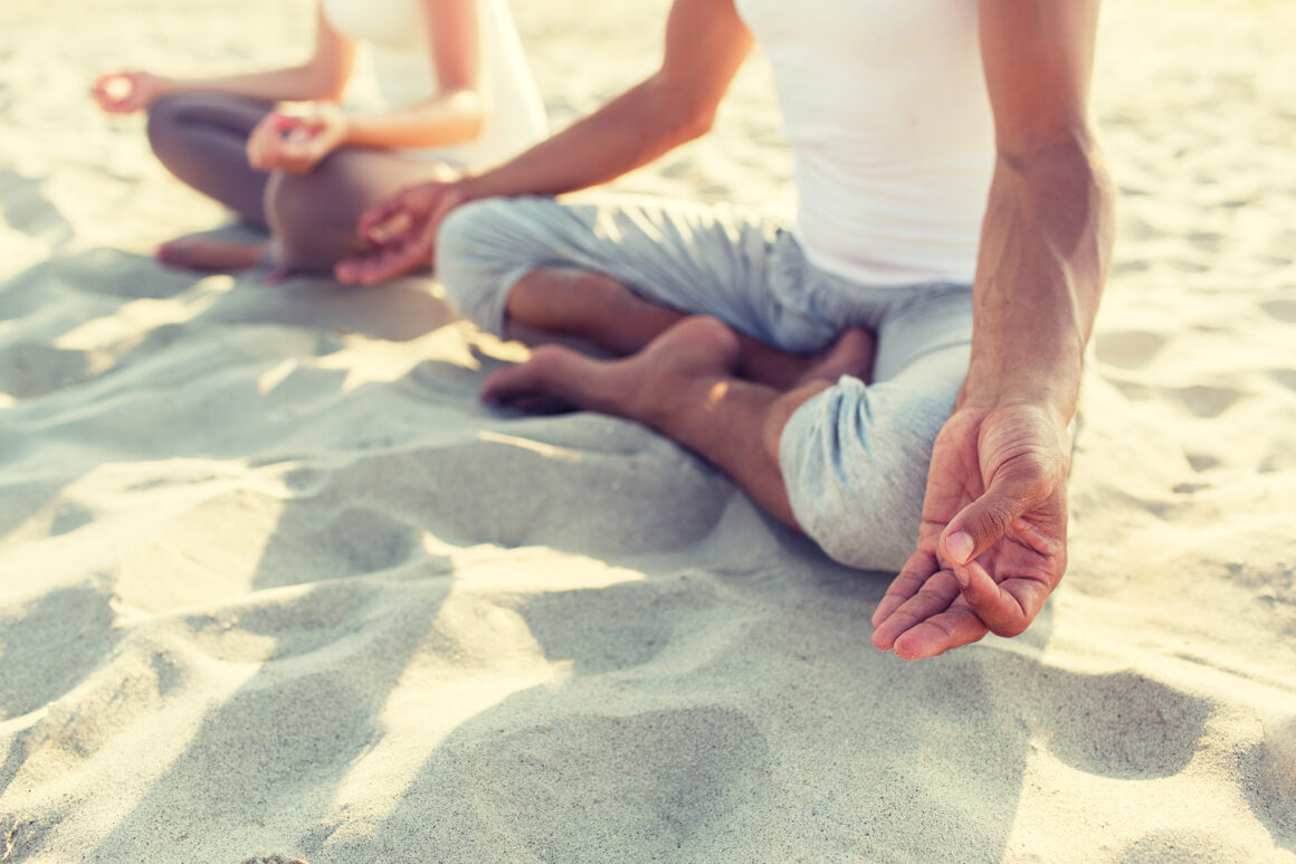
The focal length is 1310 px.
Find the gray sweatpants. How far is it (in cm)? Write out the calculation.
Position in the image: (771, 306)
Endpoints: (464, 205), (934, 438)
Span in pixels = √((934 − 464)² + (438 − 205)²) = 525 px
Physical span ≈ 56.0 cm
Distance = focal length × physical span / span in pixels = 1310 × 56.0 / 525 = 139.7 cm
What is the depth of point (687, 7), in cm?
144.6
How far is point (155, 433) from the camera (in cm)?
134.2
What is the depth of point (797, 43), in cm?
128.0
